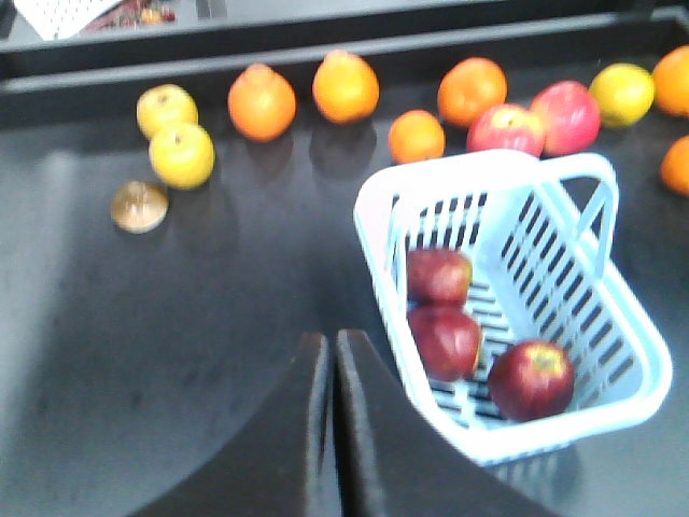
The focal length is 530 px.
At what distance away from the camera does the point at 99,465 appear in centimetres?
50.0

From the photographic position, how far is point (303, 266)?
2.093ft

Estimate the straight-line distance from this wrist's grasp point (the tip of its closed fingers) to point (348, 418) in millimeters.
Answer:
34

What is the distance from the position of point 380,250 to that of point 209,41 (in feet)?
1.775

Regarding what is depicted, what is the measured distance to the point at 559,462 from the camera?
500 millimetres

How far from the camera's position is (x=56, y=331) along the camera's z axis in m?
0.589

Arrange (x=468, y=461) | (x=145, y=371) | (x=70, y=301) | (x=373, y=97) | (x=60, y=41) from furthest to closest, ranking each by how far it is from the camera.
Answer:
(x=60, y=41)
(x=373, y=97)
(x=70, y=301)
(x=145, y=371)
(x=468, y=461)

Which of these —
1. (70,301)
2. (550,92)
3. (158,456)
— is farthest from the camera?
(550,92)

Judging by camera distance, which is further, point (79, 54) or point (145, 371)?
point (79, 54)

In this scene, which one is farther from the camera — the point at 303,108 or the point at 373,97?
the point at 303,108

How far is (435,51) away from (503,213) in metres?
0.345

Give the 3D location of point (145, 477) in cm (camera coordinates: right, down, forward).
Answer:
(-17.1, 22.3, 49.4)

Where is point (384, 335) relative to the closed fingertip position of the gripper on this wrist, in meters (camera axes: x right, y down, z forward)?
(0.057, 0.079, 0.459)

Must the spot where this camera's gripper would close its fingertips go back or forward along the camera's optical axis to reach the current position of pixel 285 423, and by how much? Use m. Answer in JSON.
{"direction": "back", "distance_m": 0.042}

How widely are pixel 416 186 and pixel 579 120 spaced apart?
29.4 centimetres

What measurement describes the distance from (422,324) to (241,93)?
40.8cm

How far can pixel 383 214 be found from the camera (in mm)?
541

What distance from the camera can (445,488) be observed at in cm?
6.3

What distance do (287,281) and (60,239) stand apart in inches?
11.53

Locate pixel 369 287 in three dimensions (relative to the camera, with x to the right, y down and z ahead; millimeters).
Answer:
(44, 60, 618)

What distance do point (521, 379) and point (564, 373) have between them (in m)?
0.037

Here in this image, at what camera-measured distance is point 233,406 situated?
534mm

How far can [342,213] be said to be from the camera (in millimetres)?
689

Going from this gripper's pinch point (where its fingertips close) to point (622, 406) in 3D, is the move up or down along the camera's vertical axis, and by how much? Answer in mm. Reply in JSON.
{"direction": "down", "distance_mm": 92}

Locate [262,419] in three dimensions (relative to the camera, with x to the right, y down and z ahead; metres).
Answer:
(-0.011, 0.028, 0.080)

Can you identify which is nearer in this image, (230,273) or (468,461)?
(468,461)

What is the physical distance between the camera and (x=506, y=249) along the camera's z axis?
62.3 centimetres
